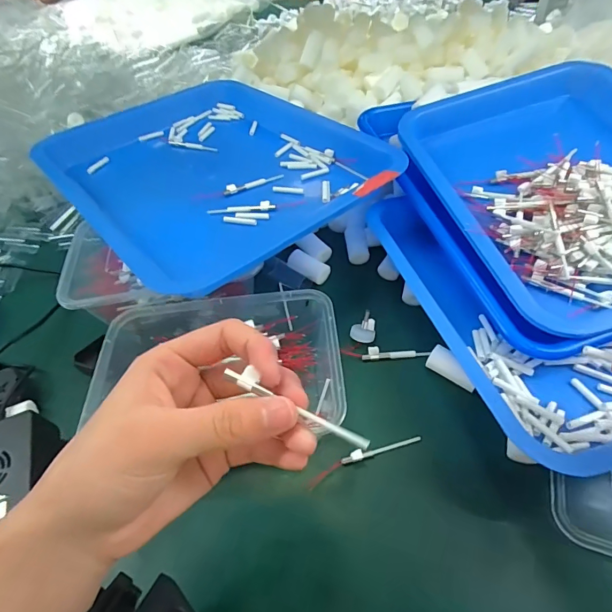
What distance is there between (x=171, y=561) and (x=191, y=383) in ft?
0.495

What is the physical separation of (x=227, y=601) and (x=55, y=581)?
5.19 inches

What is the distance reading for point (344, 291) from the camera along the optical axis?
1.313ft

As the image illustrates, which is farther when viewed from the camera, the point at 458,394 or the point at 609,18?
the point at 609,18

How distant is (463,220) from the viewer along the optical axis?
34.4 cm

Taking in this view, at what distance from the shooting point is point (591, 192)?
0.317 metres

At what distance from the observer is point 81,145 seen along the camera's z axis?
1.515 feet

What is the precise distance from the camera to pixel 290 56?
0.531 metres

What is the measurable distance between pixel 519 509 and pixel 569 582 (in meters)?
0.044

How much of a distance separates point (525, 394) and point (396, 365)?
9.7 centimetres

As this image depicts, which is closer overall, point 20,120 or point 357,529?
point 357,529

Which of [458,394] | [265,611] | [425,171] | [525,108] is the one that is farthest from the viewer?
[525,108]

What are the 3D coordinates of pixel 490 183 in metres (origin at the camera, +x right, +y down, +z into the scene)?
(0.172, -0.114, 0.385)

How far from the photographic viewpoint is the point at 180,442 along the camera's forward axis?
0.516 feet

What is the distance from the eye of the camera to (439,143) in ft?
1.363

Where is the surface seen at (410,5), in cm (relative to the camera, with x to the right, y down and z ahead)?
(19.6, -56.2, 77.4)

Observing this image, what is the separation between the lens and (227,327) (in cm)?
19.1

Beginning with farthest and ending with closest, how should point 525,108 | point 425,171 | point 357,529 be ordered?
point 525,108 → point 425,171 → point 357,529

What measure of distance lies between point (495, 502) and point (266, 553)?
0.158 m

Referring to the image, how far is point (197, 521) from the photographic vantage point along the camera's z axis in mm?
281

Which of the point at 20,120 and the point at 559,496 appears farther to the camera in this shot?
the point at 20,120

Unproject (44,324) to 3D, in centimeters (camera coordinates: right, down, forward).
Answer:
(-24.7, 1.7, 39.1)
